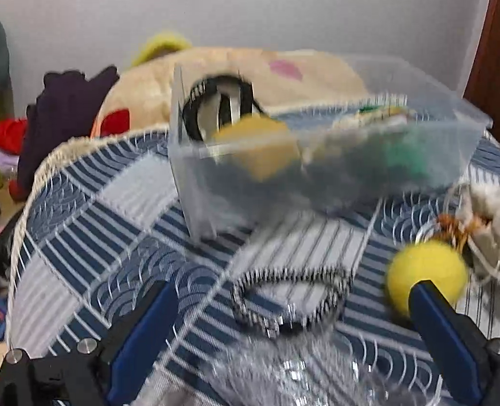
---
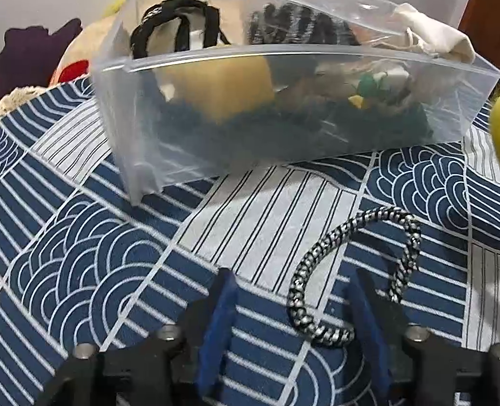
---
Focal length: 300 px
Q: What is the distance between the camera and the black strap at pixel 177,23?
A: 0.163 metres.
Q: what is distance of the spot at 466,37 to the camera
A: 0.124 metres.
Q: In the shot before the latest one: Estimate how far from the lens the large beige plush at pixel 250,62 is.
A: 0.279 metres.
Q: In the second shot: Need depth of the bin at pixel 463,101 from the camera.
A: 0.158 metres.
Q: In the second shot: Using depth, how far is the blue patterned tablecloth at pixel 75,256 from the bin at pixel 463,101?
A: 0.252 metres.
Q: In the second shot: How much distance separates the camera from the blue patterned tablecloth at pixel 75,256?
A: 0.128 metres.
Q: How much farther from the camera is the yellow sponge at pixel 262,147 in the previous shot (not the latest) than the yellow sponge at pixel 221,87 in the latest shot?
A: 0.048 metres.
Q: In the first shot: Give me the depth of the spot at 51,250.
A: 0.201 metres.
